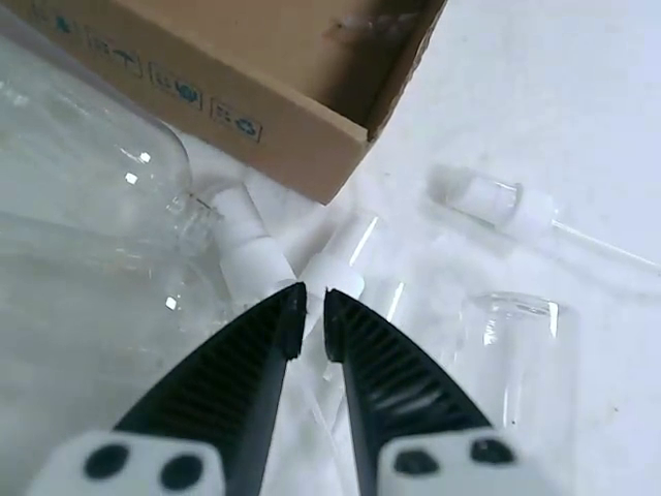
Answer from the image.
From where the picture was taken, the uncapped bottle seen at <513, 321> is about 7.4 inches away.
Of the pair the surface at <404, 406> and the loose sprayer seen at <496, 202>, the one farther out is the loose sprayer seen at <496, 202>.
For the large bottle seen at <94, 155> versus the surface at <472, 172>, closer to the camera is the large bottle seen at <94, 155>.
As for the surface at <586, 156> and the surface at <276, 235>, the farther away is the surface at <586, 156>.
